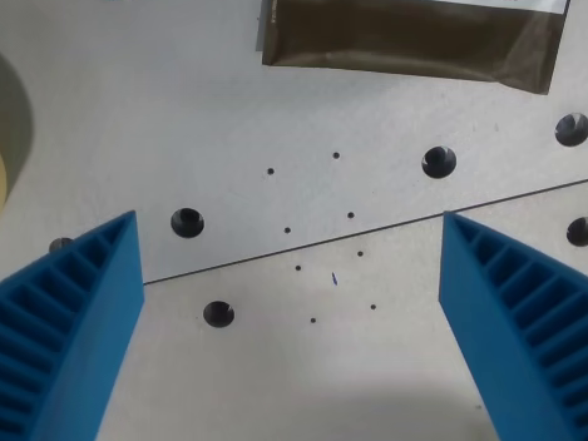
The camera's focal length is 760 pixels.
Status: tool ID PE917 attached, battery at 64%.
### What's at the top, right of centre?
A brown and white packet

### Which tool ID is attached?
The attached tool ID is PE917.

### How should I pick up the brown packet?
Grip it gently by an edge so that you don't crush or tear it.

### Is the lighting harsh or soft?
Fairly soft, with gentle shadows

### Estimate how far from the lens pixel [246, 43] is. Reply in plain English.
Close to 0.375 metres.

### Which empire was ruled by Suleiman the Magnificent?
The Ottoman Empire

